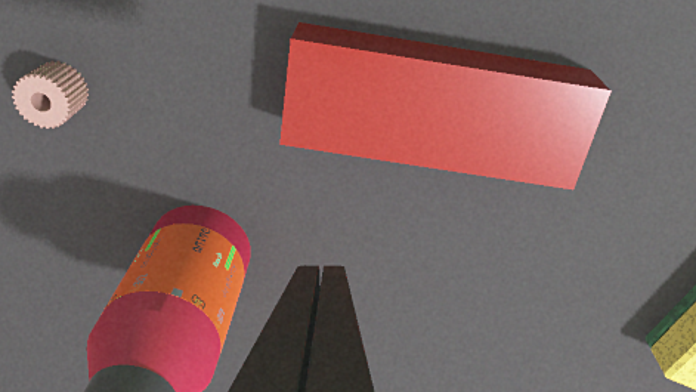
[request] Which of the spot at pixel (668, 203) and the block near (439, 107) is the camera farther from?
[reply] The spot at pixel (668, 203)
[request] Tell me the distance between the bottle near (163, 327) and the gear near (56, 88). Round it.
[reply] 4 inches
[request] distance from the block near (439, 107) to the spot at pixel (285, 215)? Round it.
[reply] 4 inches
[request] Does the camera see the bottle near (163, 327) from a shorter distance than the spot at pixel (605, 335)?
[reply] Yes
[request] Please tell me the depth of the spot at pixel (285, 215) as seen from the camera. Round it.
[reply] 10 inches
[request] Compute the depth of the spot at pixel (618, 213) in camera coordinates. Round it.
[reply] 10 inches
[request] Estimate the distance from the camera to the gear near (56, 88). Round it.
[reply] 9 inches
